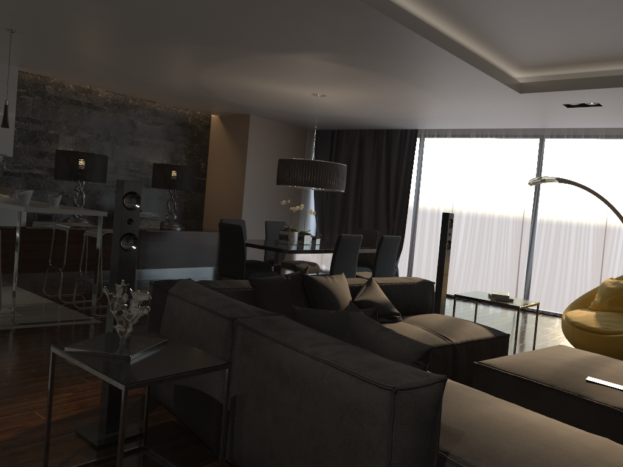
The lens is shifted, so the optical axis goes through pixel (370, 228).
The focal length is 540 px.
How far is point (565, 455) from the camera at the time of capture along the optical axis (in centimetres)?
193

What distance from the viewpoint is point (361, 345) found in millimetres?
2251

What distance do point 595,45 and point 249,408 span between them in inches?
148

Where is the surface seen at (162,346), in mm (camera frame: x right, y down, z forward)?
(-899, 513, 2310)

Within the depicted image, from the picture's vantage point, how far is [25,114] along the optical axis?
21.6 feet

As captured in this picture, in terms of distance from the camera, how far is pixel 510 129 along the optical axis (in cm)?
773

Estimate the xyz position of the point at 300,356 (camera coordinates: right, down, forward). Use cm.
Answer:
(-27, 50, 208)

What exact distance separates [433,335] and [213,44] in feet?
9.86

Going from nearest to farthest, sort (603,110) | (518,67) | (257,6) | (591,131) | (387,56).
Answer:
1. (257,6)
2. (387,56)
3. (518,67)
4. (603,110)
5. (591,131)

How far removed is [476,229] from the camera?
314 inches

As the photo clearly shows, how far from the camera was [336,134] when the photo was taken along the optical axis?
9.12 metres

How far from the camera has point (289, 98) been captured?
21.6 ft

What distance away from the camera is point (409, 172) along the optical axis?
8.46 metres

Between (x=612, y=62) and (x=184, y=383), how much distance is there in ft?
13.8

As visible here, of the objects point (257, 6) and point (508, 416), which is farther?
point (257, 6)

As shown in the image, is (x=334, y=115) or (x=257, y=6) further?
(x=334, y=115)

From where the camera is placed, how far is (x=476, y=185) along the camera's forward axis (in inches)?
316

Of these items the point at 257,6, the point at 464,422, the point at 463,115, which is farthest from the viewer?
the point at 463,115

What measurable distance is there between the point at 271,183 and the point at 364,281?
4787 mm

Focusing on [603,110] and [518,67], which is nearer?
[518,67]

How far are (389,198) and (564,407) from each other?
6.01 meters

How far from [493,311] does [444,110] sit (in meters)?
2.81

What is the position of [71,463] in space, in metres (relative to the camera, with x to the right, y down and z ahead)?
(-1.32, 1.04, 2.36)
